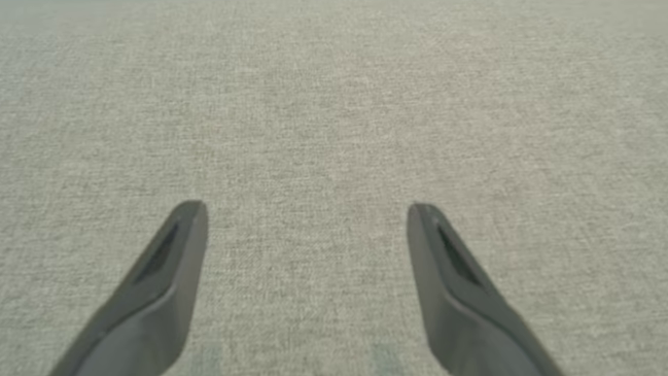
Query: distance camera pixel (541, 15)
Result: roughly 0.295 m
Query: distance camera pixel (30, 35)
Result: roughly 0.262 m
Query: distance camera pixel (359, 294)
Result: roughly 0.147 m
